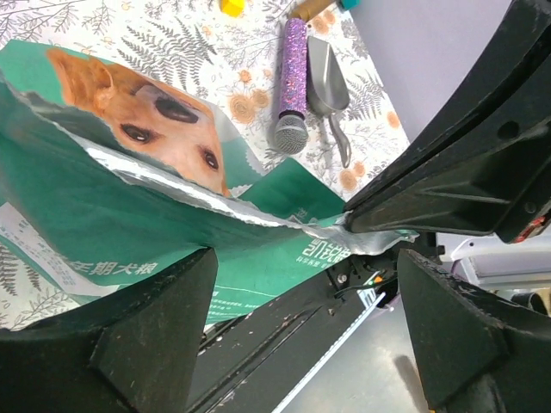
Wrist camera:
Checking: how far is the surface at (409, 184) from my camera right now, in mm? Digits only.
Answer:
159
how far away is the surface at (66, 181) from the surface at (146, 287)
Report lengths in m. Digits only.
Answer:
0.056
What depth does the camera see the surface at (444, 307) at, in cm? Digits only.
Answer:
9.5
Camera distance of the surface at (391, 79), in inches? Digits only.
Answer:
31.1
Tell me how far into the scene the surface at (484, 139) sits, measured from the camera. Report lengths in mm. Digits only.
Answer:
146
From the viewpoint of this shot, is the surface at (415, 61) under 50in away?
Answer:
yes
